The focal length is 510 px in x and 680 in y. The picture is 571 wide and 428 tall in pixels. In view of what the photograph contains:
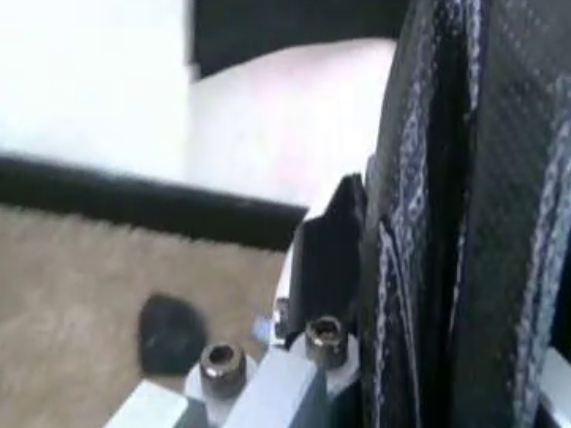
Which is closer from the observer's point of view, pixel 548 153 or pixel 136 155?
pixel 548 153

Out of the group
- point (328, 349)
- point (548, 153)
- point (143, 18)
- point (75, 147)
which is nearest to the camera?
point (548, 153)

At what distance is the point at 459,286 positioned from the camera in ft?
0.249

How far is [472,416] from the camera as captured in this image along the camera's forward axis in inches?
2.98

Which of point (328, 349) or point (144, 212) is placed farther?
point (144, 212)

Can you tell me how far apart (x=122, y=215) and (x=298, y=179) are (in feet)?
0.542

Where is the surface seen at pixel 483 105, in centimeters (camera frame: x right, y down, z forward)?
(2.9, -1.2, 7.2)

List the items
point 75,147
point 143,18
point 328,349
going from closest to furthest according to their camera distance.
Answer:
1. point 328,349
2. point 143,18
3. point 75,147

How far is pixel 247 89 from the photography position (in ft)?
1.366

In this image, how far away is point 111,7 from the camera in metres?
0.361

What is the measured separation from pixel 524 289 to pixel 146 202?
0.441 meters

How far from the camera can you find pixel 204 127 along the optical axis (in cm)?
43.7

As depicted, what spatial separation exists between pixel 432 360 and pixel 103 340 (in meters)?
0.407

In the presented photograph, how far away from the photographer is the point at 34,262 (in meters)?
0.457

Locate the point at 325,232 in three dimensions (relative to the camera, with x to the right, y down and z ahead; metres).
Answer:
(0.010, 0.003, 0.121)

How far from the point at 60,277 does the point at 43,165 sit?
0.242 feet

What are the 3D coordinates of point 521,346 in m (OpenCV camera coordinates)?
(0.034, 0.014, 0.072)

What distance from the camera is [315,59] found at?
40.3 centimetres

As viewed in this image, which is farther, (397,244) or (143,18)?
(143,18)

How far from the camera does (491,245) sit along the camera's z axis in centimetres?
7.2

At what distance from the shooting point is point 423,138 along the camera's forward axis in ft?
0.265

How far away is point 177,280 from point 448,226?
431 millimetres

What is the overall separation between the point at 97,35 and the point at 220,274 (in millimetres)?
204
